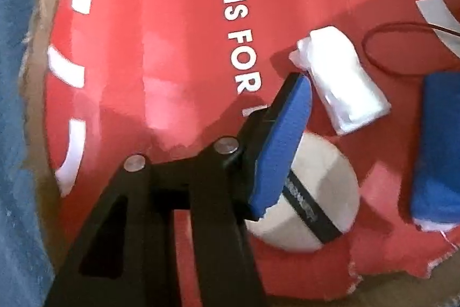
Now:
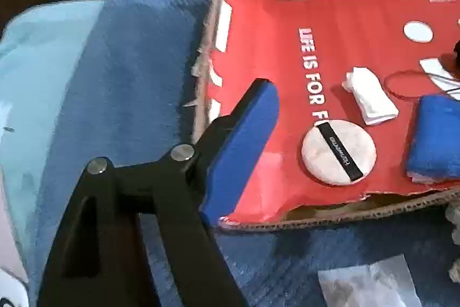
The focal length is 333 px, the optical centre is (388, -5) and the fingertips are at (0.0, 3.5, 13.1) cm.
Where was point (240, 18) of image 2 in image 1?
out of view
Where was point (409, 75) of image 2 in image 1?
[402, 29]
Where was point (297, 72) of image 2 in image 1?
[215, 29]
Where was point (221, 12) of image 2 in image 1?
out of view
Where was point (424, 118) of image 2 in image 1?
[431, 117]
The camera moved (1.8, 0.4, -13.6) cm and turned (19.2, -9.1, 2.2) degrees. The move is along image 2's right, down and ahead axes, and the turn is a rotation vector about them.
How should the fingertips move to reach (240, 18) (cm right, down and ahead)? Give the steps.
Match in image 1: out of view, so can't triangulate
Depth ≈ 29.4 cm
Right of the camera ≈ -14.1 cm
Down from the camera ≈ 2.2 cm
From the fingertips = (right, down, depth) − fingertips = (-14.1, 2.2, 29.4) − (0.0, 3.5, 13.1) = (-14.1, -1.3, 16.3) cm
Between the fingers? no
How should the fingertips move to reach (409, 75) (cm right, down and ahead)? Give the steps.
Match in image 1: (402, 29)
Lens distortion: small
Without the rotation = (402, 29) rotated by (-19.2, 9.1, -2.2) degrees = (464, 151)
Shift in y = 151 − 75 = 76 px
Pixels from centre = 151 − (-5) = 156 px
Depth = (focal length × move down − pixels from centre × move ahead) / shift = (333 × 0.4 − 156 × (-13.6)) / 76 = (133.2 − (-2121.6)) / 76 = 2254.8 / 76 = 29.7 cm
Right of the camera = (x − centre x) × depth / focal length = (409 − 388) × 29.7 / 333 = 1.9 cm
Down from the camera = (y − centre y) × depth / focal length = (75 − (-5)) × 29.7 / 333 = 7.1 cm
From the fingertips = (right, down, depth) − fingertips = (1.9, 7.1, 29.7) − (0.0, 3.5, 13.1) = (1.9, 3.6, 16.6) cm
Between the fingers? no
